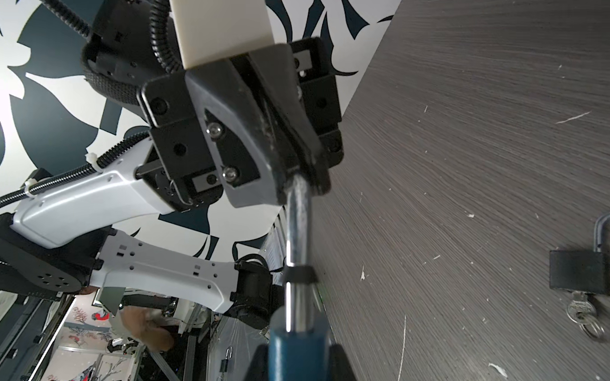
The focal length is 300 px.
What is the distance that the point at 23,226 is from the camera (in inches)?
12.60

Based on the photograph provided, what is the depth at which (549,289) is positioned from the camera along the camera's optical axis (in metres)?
0.244

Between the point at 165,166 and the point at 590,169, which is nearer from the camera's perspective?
the point at 165,166

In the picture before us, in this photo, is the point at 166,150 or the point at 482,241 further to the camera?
the point at 482,241

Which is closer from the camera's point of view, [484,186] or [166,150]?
[166,150]

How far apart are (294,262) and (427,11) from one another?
22.43 inches

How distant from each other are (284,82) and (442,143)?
0.331 meters

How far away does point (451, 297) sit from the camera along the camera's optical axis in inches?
12.36

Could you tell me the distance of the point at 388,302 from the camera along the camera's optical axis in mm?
387

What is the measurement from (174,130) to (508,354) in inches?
11.87

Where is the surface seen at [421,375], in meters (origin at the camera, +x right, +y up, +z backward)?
(0.121, -0.181, -0.316)

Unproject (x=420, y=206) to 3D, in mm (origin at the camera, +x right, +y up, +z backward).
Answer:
(149, -20, -390)

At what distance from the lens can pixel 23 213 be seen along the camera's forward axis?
31.6cm

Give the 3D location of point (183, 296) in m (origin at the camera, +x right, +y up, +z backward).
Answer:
(-0.184, -0.151, -0.449)

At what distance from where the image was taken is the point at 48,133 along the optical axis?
23.85 inches

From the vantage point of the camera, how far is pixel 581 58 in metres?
0.278

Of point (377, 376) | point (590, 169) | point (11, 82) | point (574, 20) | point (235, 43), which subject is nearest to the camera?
point (235, 43)

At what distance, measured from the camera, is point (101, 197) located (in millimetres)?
298

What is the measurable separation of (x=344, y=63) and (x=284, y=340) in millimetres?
707

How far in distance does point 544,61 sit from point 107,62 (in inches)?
15.29

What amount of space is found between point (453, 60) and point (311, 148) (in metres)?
0.411

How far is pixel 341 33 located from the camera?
0.667 m

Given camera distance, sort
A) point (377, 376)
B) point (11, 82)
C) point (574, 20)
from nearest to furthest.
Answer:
1. point (574, 20)
2. point (377, 376)
3. point (11, 82)
